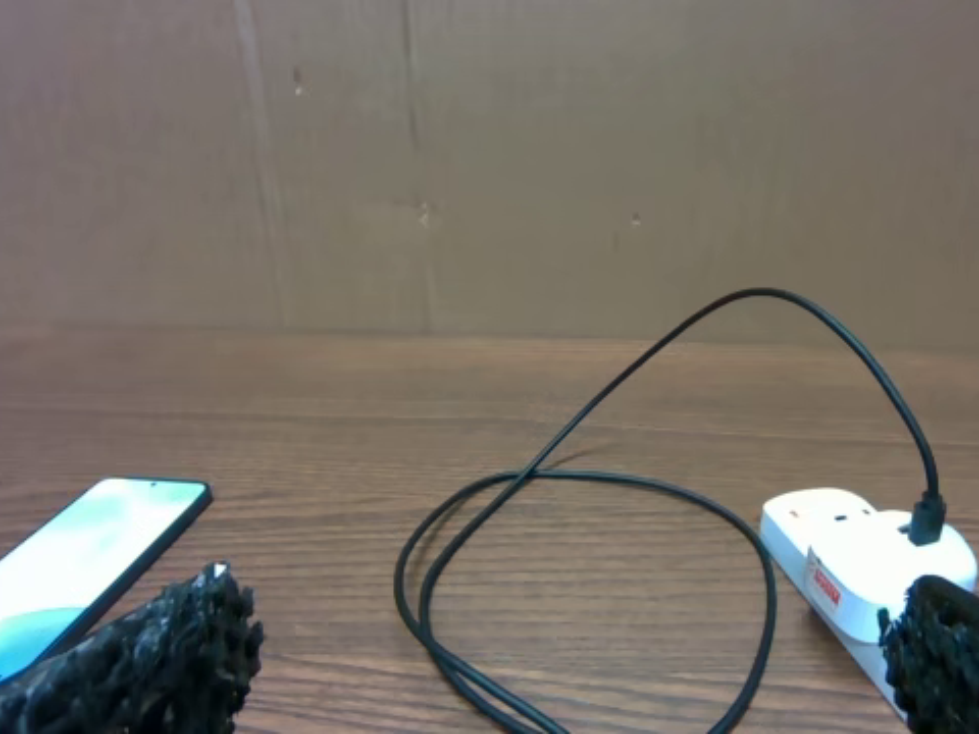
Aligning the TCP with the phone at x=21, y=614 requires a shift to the left.
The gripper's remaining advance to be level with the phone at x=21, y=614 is 0.164 m.
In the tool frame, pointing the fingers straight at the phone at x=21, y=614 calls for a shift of 0.273 m left and 0.171 m down.
